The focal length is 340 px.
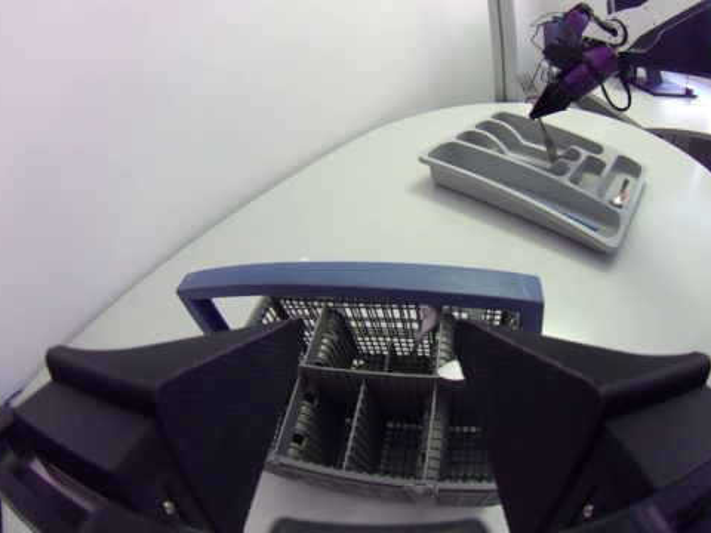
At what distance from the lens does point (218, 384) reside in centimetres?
6.4

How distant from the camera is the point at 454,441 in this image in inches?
10.61

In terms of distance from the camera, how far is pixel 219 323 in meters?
0.22

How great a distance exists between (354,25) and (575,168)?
2.000ft

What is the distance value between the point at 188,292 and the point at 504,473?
187 millimetres

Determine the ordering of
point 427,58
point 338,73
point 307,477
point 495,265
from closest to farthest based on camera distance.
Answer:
point 307,477 < point 495,265 < point 338,73 < point 427,58

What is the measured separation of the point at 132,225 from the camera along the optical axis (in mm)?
548

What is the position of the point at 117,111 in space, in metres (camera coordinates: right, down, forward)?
(-0.431, -0.262, 0.440)

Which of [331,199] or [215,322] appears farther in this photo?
[331,199]

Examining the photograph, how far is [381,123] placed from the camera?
0.87 m

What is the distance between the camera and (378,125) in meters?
0.86

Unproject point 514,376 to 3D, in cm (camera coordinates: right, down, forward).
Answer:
(3.7, 2.7, 7.0)

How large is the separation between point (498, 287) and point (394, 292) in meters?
0.04

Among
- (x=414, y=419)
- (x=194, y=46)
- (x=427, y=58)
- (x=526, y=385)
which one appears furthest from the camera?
(x=427, y=58)

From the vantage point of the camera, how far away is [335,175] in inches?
27.04

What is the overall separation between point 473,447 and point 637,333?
0.23m

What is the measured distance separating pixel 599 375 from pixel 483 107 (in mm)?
950

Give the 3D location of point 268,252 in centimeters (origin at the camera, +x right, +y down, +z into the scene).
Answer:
(-14.5, -2.2, 54.9)

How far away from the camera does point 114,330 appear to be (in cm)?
49.6

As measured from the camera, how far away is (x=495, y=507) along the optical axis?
0.713ft

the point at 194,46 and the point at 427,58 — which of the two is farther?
the point at 427,58

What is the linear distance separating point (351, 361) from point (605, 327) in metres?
0.29

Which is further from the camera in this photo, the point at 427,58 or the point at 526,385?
the point at 427,58
